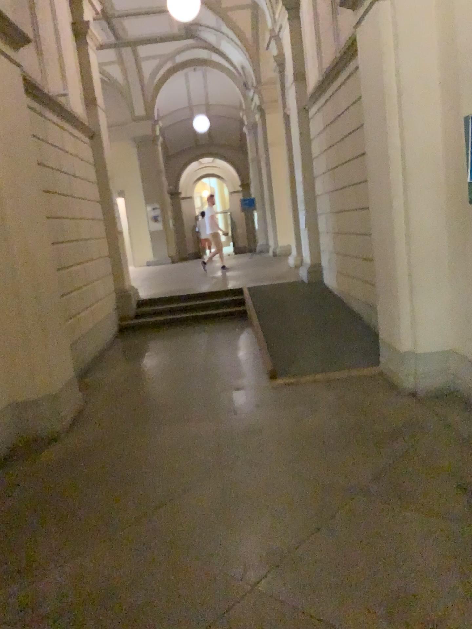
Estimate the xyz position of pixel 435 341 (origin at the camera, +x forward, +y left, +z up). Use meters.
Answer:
(3.97, -1.49, -0.22)

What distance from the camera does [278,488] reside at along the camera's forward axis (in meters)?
2.88

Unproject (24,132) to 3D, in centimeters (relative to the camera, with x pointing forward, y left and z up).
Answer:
(397, 160, 135)

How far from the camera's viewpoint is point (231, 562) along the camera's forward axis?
2299 mm

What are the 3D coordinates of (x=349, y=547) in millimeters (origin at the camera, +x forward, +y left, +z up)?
(2303, -490, -1028)

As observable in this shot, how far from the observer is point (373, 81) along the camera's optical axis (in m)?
3.91

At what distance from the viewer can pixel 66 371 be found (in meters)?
4.29

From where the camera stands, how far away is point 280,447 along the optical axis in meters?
3.41

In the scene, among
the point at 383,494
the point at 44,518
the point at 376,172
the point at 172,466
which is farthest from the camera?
the point at 376,172

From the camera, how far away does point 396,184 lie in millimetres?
3859

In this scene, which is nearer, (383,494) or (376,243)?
(383,494)

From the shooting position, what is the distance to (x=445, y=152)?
12.0 feet

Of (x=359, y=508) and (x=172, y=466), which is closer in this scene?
(x=359, y=508)

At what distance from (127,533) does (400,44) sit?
140 inches

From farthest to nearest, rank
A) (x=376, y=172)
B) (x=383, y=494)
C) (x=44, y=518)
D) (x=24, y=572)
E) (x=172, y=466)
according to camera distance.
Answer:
(x=376, y=172) > (x=172, y=466) > (x=44, y=518) > (x=383, y=494) > (x=24, y=572)

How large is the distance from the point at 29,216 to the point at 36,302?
2.13ft

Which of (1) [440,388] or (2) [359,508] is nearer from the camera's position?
(2) [359,508]

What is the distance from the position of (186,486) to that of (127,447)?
822 millimetres

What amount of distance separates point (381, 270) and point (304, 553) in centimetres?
245

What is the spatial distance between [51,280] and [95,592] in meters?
2.62

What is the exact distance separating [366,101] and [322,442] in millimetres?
2593

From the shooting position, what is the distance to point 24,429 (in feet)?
13.0

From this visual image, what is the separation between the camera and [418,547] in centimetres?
224
